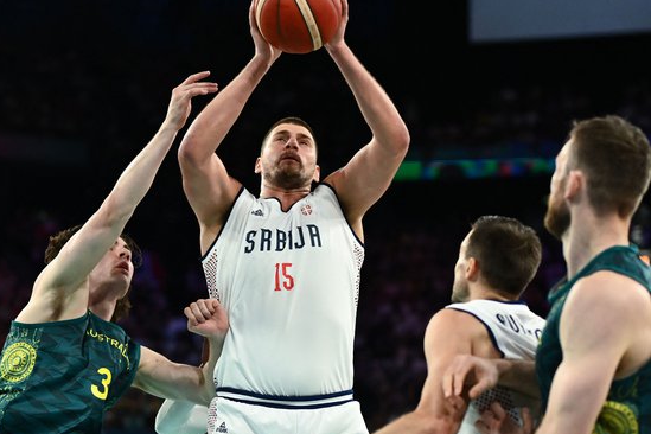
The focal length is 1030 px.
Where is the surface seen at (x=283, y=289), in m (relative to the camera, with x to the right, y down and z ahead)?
(-0.22, 0.38, 5.32)

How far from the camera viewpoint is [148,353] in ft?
18.7

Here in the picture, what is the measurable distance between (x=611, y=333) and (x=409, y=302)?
54.3 feet

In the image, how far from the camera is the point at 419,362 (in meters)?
17.3

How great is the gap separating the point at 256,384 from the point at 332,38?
1.85 m

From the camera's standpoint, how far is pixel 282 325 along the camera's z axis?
528cm

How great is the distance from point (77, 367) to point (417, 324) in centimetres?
1397

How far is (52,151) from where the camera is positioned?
70.7 ft

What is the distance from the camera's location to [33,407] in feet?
16.3

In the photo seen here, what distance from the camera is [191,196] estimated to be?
5.54 meters

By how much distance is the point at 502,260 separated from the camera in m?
4.15

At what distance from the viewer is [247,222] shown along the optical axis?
554 cm

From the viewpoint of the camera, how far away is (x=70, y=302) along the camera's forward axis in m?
5.18

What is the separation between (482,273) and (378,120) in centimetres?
145

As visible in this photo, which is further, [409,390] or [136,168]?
[409,390]

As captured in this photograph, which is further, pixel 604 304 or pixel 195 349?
pixel 195 349

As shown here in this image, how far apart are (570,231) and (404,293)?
16511 millimetres

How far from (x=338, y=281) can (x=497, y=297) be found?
55.0 inches

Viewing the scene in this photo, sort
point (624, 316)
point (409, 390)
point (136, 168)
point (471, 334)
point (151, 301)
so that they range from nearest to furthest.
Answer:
point (624, 316) < point (471, 334) < point (136, 168) < point (409, 390) < point (151, 301)

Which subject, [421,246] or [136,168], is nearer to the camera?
[136,168]

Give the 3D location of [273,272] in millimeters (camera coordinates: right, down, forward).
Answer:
(-272, 288, 5354)

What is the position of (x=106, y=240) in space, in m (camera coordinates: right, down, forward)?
(-1.08, 0.11, 5.04)

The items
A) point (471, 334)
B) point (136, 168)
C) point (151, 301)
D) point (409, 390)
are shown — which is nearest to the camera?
point (471, 334)
